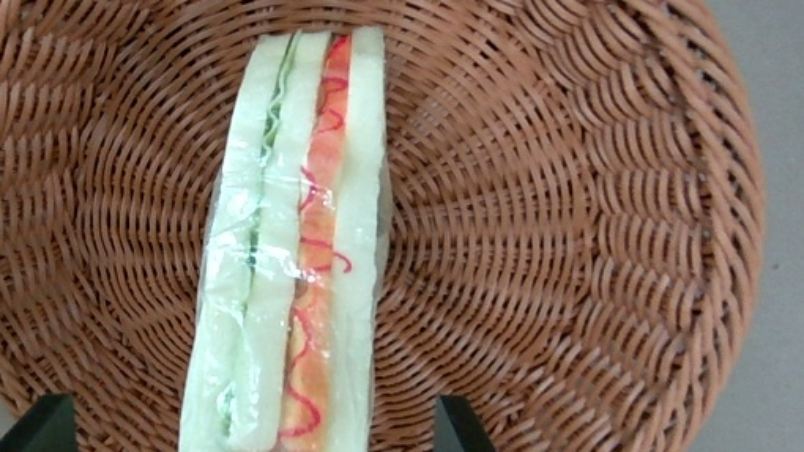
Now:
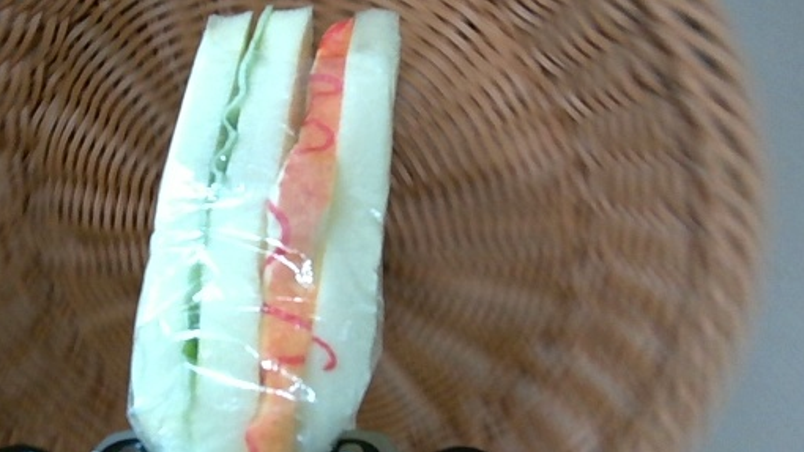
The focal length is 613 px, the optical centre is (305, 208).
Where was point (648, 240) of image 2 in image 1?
[656, 241]
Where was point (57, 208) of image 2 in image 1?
[105, 217]
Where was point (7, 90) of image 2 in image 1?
[60, 110]
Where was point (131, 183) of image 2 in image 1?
[175, 195]
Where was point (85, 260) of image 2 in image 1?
[132, 264]
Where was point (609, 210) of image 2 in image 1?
[620, 213]
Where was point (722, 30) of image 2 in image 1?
[722, 53]
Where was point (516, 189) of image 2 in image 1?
[533, 195]
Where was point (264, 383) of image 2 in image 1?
moved
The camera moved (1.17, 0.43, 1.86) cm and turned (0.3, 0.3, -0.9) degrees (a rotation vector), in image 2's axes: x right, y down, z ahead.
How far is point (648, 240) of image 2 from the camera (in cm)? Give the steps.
Same point in image 1: (656, 241)
Lens distortion: small
Corrected for the turn = (656, 241) rotated by (-0.3, -0.3, 0.9) degrees = (651, 250)
Parallax in y = 250 - 240 = 10 px
Pixels from centre = 250 - 208 = 42 px
Depth = (focal length * move down - pixels from centre * move ahead) / parallax = (613 * 0.43 - 42 * 1.86) / 10 = (263.59 - 78.12) / 10 = 185.47 / 10 = 18.5 cm
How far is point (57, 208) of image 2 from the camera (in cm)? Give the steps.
Same point in image 1: (105, 217)
Lens distortion: small
Corrected for the turn = (105, 217) rotated by (-0.3, -0.3, 0.9) degrees = (101, 217)
Parallax in x = 101 - 57 = 44 px
Pixels from centre = 101 - 305 = -204 px
Depth = (focal length * move right - pixels from centre * move ahead) / parallax = (613 * 1.17 - (-204) * 1.86) / 44 = (717.21 - (-379.44)) / 44 = 1096.65 / 44 = 24.9 cm
